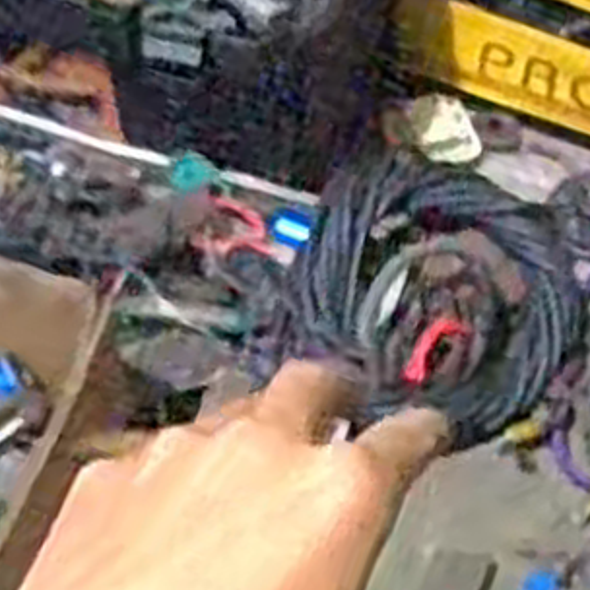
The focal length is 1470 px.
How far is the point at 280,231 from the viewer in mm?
908

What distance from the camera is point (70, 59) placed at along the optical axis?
92.0 cm

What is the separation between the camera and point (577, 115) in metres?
1.00

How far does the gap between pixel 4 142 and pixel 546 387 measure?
37.3 centimetres

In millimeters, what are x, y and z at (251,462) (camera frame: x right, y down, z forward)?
(-10, 38, 334)

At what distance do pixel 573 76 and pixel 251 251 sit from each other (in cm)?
26.2

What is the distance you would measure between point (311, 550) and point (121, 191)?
61.7 cm

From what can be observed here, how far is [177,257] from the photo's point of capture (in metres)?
0.88

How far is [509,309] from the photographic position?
0.91 meters

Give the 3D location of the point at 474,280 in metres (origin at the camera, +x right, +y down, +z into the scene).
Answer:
(0.111, -0.009, 0.911)

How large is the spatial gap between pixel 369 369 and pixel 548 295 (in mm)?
126

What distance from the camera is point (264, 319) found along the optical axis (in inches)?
34.63

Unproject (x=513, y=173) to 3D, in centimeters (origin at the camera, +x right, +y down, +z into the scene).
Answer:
(15.1, -8.4, 101.3)

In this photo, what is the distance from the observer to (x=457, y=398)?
891mm

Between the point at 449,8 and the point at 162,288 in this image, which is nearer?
the point at 162,288

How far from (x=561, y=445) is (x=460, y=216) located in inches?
6.18

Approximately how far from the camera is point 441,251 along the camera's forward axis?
2.995 feet

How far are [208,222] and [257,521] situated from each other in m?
0.58

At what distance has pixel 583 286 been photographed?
95.1 centimetres
